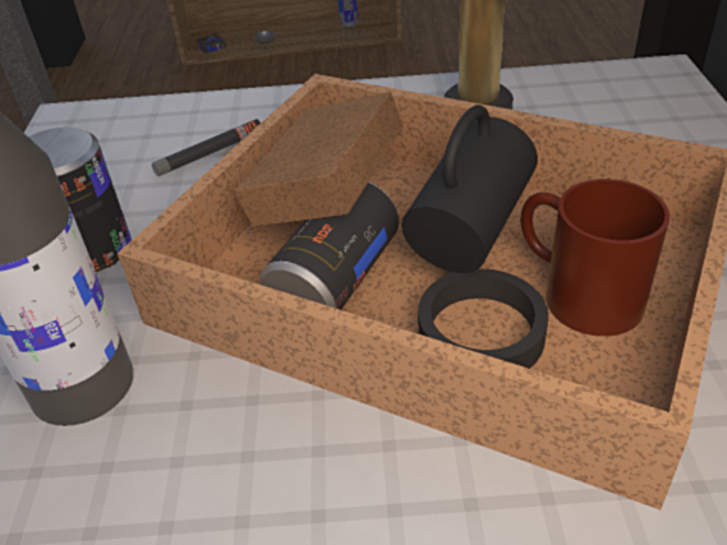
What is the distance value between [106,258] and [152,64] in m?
2.135

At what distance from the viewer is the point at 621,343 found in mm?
547

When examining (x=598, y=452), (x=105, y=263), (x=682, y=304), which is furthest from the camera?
(x=105, y=263)

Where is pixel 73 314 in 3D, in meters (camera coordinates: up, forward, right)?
(-0.027, 0.473, -0.185)

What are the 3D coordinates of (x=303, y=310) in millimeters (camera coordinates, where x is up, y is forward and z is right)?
(-25, 491, -40)

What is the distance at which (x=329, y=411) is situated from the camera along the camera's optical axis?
521 mm

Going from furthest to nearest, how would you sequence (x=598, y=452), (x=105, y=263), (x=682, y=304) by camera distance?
(x=105, y=263)
(x=682, y=304)
(x=598, y=452)

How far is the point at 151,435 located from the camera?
515 mm

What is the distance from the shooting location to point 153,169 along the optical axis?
0.752m

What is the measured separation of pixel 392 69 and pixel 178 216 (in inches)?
78.08

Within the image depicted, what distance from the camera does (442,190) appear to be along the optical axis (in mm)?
544

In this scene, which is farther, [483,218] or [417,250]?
[417,250]

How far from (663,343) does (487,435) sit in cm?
16.2

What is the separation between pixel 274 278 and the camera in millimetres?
550

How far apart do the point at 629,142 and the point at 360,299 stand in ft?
0.862

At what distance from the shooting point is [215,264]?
0.642 m

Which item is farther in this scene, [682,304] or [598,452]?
[682,304]

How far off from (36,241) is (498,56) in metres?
0.484

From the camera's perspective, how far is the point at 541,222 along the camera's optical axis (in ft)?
2.160

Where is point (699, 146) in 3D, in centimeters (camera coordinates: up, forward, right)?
(10.4, 60.6, 27.6)

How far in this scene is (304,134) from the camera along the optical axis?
2.079ft

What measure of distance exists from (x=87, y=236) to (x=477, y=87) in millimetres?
400
